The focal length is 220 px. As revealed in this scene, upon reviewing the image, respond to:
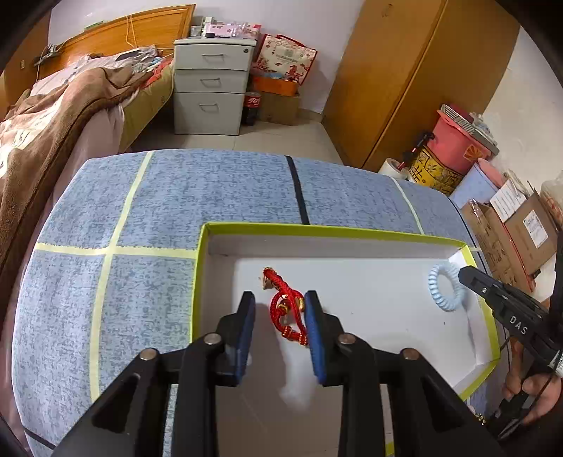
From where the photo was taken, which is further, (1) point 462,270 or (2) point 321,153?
(2) point 321,153

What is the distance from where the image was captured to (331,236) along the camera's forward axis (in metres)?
0.146

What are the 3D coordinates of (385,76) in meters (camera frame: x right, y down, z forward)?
(0.492, -0.760, 0.682)

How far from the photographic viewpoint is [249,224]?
0.418ft

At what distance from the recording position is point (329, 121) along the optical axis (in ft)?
4.404

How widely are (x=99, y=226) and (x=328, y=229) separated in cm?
18.0

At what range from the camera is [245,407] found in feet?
0.309

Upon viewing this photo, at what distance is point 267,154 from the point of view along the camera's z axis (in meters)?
0.223

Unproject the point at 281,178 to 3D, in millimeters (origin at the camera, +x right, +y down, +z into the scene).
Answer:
(3, -62, 205)

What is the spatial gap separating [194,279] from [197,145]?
44.26 inches

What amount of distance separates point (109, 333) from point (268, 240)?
4.84 inches

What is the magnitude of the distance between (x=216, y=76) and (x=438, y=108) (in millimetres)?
1048

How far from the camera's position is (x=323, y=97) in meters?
1.336

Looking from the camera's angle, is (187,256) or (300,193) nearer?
(187,256)

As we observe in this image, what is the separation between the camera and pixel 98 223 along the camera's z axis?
0.438 ft

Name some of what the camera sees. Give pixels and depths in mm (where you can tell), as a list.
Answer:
- blue patterned cover (210, 190): 178 mm
- wardrobe (404, 70)
- bed (52, 116)
- light blue spiral hair tie (446, 288)

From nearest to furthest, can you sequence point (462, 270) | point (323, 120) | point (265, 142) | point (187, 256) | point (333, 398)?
point (333, 398) < point (187, 256) < point (462, 270) < point (265, 142) < point (323, 120)

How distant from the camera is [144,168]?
17.6 centimetres
